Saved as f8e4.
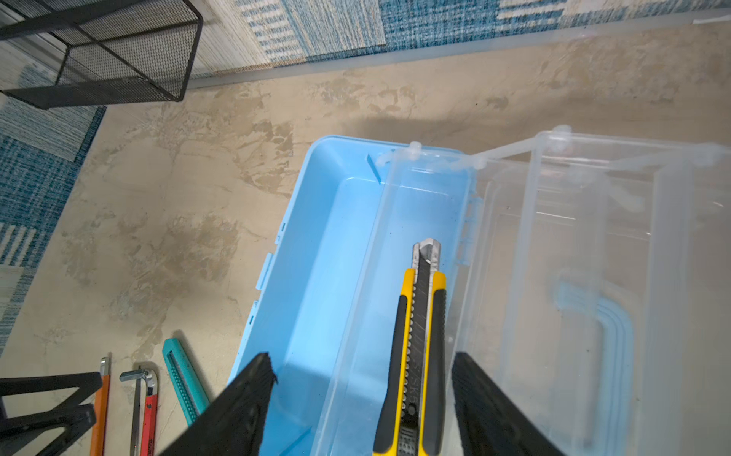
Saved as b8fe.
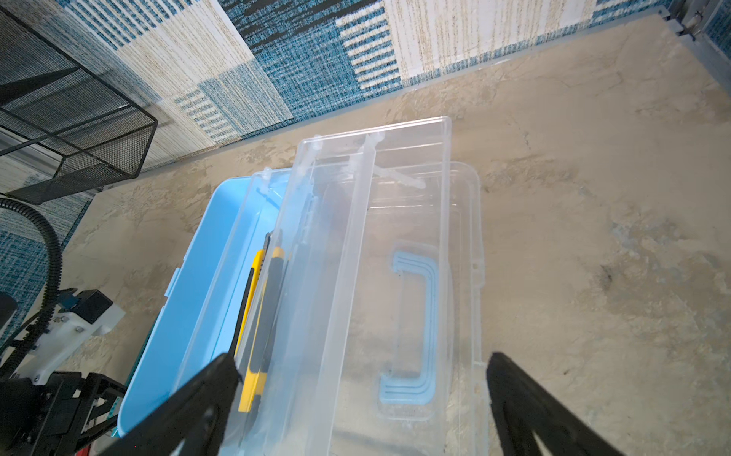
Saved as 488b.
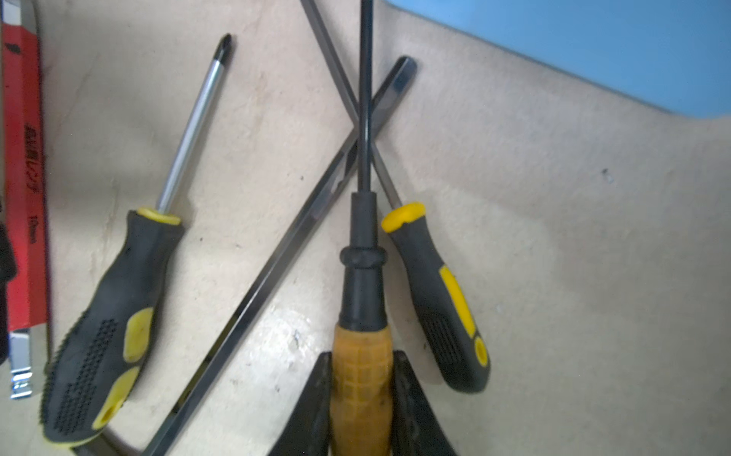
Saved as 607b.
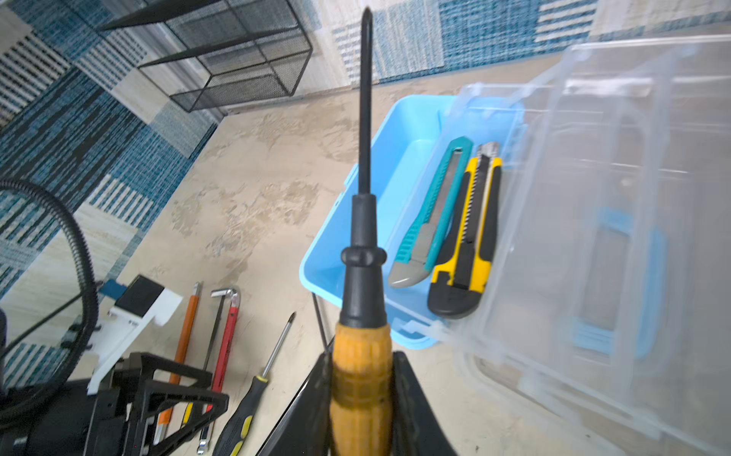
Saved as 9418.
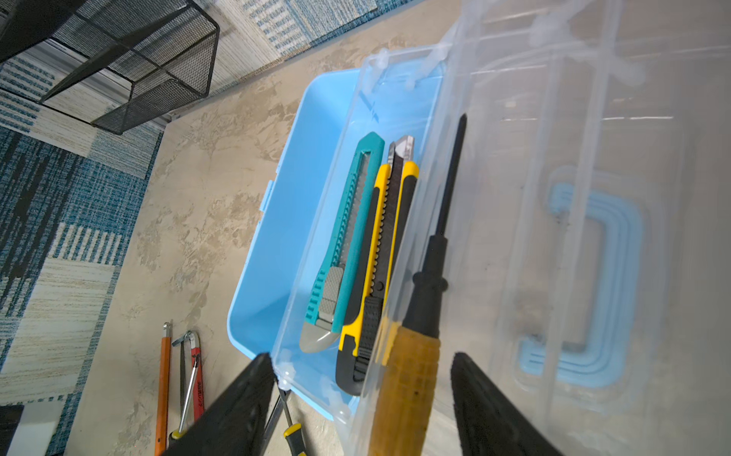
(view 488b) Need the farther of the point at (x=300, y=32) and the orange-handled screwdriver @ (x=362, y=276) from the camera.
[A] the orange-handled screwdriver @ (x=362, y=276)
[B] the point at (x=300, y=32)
B
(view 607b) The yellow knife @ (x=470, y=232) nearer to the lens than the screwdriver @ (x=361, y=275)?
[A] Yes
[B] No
B
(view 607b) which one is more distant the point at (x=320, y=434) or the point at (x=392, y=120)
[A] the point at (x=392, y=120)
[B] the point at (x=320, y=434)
A
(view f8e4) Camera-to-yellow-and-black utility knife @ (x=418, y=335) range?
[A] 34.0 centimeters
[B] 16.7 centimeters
B
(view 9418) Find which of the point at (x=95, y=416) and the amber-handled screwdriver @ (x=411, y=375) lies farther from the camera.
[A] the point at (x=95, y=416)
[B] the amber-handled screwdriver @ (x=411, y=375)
A
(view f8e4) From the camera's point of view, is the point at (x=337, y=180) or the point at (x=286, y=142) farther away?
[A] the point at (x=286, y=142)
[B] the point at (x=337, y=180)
A
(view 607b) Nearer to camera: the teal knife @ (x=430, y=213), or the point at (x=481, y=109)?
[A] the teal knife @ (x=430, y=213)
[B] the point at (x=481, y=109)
A
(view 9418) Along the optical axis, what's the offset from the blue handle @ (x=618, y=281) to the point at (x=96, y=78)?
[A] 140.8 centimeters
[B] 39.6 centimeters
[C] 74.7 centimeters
B
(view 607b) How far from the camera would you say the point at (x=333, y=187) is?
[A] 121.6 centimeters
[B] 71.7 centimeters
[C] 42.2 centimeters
C
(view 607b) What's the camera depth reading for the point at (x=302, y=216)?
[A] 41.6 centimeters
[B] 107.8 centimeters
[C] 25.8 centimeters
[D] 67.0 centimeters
A
